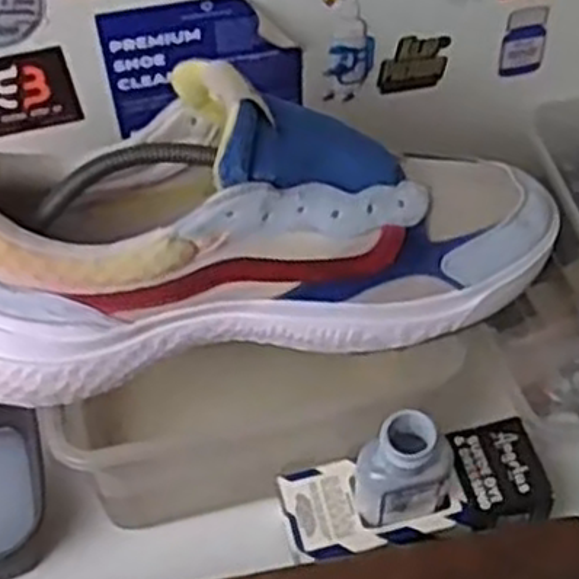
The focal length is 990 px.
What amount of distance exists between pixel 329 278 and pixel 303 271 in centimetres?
1.3

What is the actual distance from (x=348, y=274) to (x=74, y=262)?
12.1 cm

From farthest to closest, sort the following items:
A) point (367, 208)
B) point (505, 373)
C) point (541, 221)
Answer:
point (505, 373) > point (541, 221) > point (367, 208)

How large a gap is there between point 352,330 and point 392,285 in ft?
0.096

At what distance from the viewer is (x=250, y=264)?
44.7 centimetres

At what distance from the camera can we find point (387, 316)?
475 millimetres

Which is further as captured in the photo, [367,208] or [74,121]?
[74,121]

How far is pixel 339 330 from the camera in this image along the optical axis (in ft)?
1.560

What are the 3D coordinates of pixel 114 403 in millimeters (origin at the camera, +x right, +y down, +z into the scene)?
(-101, 66, 588)

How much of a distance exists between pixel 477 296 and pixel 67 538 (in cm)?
26.4

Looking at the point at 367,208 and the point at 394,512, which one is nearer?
the point at 367,208

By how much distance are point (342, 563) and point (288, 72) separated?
0.256m

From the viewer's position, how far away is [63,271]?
424mm

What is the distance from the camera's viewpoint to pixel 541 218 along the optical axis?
1.607 feet

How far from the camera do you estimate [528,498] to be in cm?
52.1

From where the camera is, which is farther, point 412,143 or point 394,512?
point 412,143

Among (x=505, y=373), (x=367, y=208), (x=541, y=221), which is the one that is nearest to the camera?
(x=367, y=208)

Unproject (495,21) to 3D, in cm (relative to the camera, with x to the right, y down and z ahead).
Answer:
(11.3, -14.8, 53.9)

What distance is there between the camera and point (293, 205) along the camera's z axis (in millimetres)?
427

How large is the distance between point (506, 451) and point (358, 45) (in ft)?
0.769

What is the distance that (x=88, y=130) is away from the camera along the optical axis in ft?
1.745

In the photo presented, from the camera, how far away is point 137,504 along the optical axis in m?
0.532

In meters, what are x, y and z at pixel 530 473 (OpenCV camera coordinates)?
(0.131, 0.100, 0.528)
